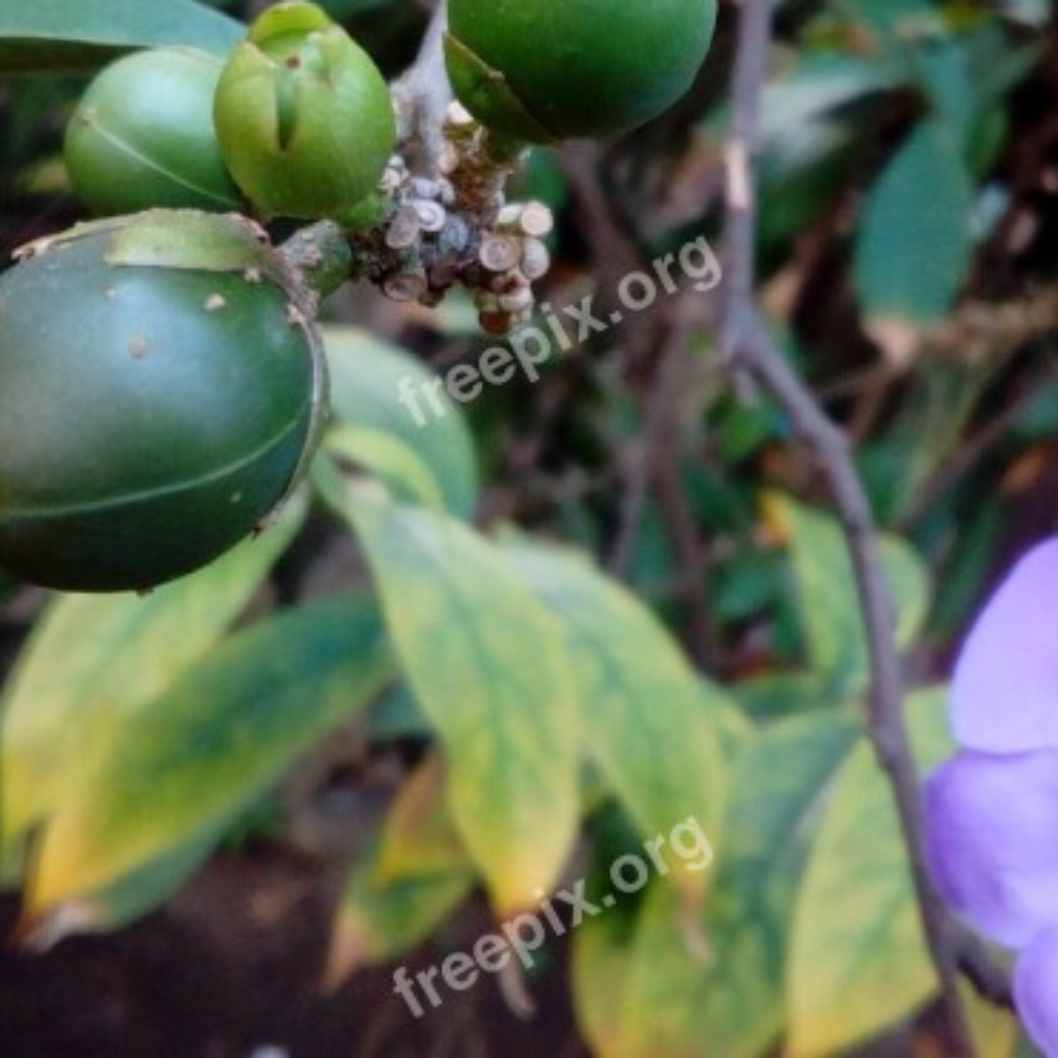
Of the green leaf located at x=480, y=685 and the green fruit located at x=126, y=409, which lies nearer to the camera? The green fruit
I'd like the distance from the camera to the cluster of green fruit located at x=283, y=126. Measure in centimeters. ~12.3 cm
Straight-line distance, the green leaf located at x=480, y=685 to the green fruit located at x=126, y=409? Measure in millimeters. ~96 mm
